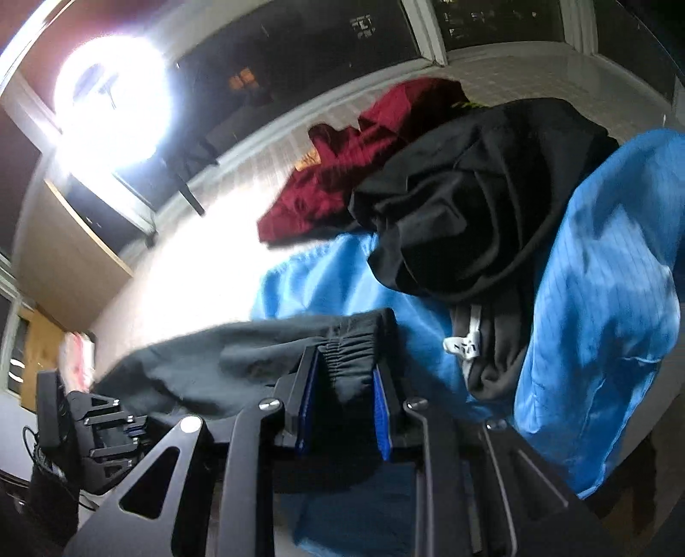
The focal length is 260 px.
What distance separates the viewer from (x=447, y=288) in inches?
5.85

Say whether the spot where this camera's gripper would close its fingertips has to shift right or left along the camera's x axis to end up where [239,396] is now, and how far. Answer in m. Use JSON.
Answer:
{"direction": "left", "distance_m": 0.066}

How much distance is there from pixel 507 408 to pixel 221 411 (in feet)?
0.617

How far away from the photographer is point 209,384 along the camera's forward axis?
162mm

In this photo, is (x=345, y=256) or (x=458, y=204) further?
(x=345, y=256)

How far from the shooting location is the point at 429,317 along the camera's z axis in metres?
0.185

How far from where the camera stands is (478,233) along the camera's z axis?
0.131m

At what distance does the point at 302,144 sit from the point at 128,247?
630 mm

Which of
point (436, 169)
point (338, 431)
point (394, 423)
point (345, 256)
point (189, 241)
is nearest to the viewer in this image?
point (394, 423)

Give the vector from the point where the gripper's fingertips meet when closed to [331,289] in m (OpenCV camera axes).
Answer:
(-0.012, -0.034, 0.122)

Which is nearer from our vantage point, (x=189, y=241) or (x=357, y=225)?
(x=357, y=225)

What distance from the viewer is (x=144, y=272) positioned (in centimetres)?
57.8

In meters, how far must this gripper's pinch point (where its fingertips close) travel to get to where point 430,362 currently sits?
0.075

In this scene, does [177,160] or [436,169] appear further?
[177,160]

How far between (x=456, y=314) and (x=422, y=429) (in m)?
0.109

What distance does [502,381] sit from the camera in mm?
126

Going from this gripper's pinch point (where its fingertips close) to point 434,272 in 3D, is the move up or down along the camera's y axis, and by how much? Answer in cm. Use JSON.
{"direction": "up", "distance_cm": 4.5}

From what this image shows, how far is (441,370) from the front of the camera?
0.543 feet

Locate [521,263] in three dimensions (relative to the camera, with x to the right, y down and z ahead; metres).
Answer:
(0.090, -0.012, 0.110)

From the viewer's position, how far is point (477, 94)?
386 mm

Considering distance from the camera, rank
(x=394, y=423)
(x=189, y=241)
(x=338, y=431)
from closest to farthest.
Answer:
(x=394, y=423), (x=338, y=431), (x=189, y=241)

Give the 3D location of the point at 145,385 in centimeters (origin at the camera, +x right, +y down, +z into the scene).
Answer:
(-18.3, 9.2, 18.1)

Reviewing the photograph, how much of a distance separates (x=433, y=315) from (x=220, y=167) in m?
0.678

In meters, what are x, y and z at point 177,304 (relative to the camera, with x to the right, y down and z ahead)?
(-0.315, 0.034, 0.433)

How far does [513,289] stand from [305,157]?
0.366 metres

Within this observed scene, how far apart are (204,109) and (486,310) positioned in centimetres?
70.1

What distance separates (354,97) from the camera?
1.730 feet
